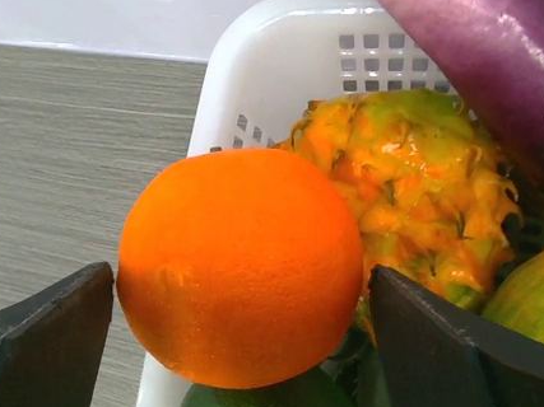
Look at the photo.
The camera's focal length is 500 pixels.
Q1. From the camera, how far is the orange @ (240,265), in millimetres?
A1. around 124 mm

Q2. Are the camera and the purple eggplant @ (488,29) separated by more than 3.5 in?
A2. yes

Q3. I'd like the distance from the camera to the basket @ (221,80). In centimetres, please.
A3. around 20.8 cm

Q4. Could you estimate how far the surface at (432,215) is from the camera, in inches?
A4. around 7.0 in

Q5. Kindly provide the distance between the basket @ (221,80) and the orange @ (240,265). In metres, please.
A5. around 0.108 m

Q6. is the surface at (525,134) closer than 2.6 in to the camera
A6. no

